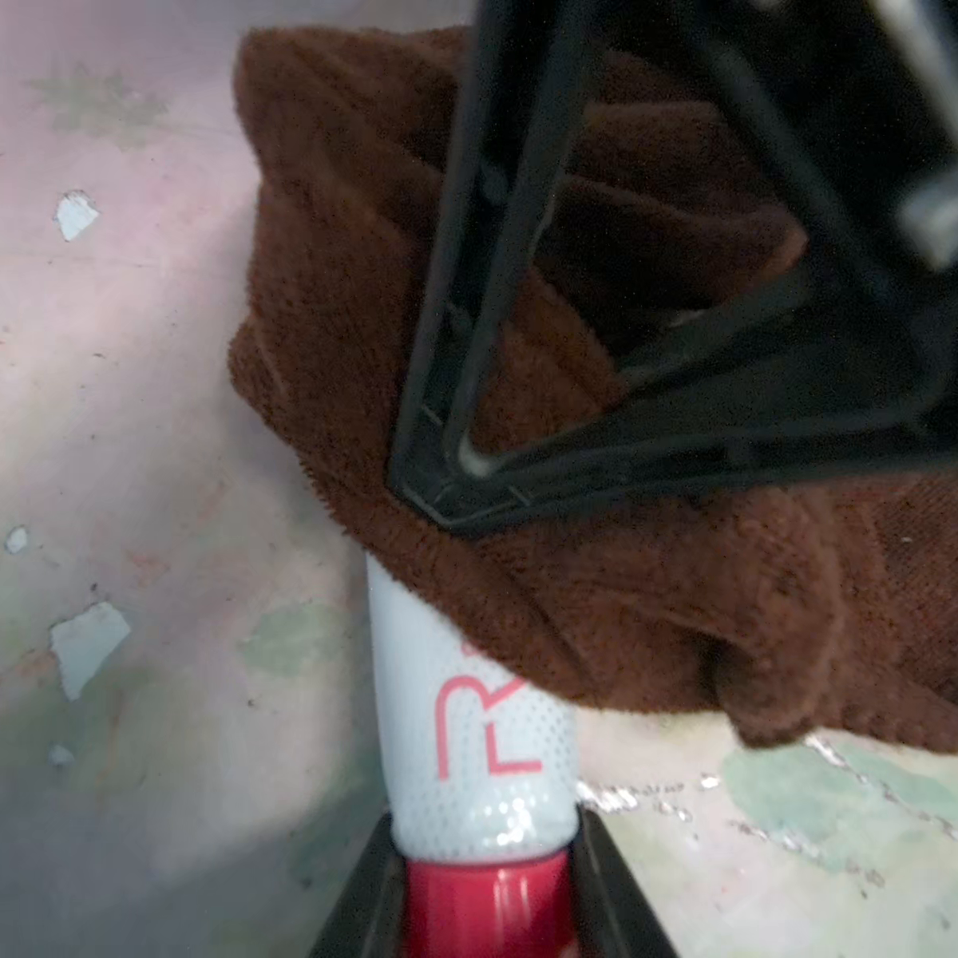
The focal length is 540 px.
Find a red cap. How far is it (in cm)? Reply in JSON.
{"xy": [480, 909], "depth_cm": 6.8}
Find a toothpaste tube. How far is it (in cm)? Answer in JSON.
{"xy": [480, 746], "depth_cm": 7.5}
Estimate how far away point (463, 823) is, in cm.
7.2
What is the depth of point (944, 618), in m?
0.101
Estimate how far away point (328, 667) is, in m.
0.102
